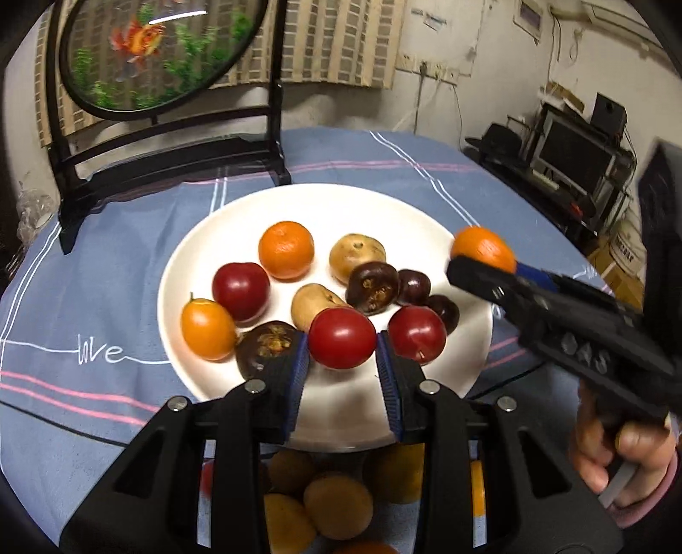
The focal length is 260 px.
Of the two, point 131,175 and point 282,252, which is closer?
point 282,252

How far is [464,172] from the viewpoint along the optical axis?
1.405 feet

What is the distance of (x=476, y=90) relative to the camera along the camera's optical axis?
95.4 cm

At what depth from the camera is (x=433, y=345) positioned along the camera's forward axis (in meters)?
0.150

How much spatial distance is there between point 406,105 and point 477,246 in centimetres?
110.4

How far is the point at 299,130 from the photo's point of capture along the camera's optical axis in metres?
0.502

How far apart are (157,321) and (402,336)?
18.5cm

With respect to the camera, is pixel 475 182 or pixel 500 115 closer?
pixel 475 182

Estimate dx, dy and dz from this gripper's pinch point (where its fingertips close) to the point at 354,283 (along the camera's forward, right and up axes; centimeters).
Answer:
(4.7, 1.0, 2.6)

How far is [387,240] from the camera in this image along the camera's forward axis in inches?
10.28

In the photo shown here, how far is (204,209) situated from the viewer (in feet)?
0.948

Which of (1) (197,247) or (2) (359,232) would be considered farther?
(2) (359,232)

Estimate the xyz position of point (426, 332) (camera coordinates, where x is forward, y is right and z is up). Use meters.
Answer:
(0.149, 0.051, -0.038)

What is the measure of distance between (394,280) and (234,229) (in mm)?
156

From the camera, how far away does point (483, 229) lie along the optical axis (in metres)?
0.140

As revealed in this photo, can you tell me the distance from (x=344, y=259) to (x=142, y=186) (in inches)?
12.90

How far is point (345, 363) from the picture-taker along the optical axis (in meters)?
0.116

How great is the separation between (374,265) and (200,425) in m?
0.143

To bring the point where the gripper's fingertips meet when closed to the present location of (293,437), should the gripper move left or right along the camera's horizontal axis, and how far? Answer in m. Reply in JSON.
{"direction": "left", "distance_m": 0.023}

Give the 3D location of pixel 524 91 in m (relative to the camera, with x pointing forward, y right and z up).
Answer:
(0.921, 1.022, 0.992)

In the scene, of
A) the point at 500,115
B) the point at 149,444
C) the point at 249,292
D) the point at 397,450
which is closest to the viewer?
the point at 149,444

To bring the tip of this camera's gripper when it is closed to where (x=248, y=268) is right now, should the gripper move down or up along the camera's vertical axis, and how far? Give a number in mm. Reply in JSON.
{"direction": "up", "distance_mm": 36}

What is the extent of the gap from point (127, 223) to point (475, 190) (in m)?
0.515

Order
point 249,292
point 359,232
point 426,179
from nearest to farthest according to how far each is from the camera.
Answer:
point 249,292, point 359,232, point 426,179

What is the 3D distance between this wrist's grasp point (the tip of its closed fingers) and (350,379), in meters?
0.047

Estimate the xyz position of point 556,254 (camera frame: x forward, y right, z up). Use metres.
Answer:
(0.294, 0.324, 0.023)

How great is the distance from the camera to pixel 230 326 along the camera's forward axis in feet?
0.479
